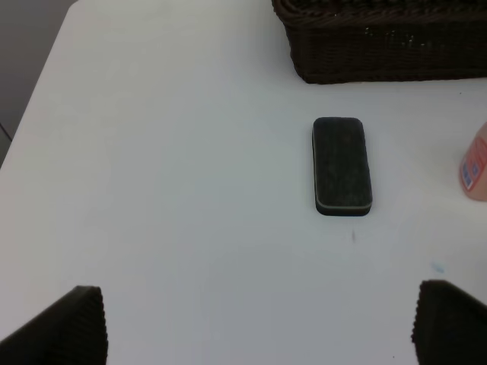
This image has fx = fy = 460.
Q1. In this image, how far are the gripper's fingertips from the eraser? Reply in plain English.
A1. Around 32.1 cm, I'd say.

